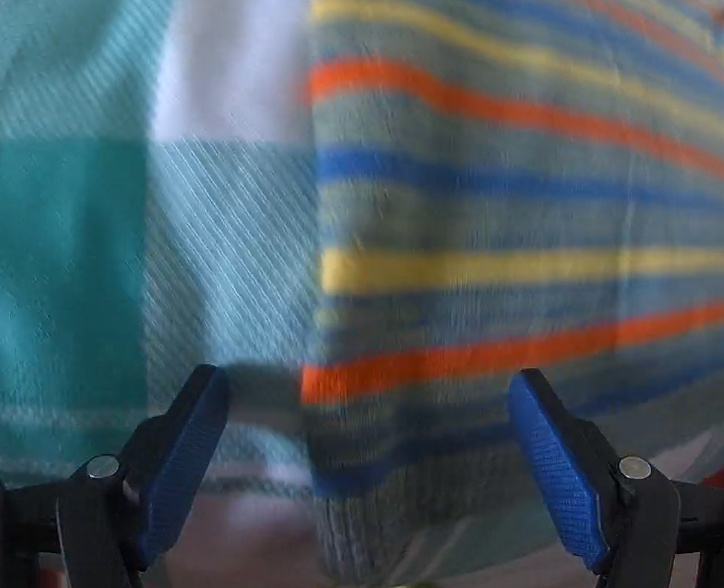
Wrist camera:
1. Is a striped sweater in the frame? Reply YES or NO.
YES
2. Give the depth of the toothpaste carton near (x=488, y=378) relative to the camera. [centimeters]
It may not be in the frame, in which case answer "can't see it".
can't see it
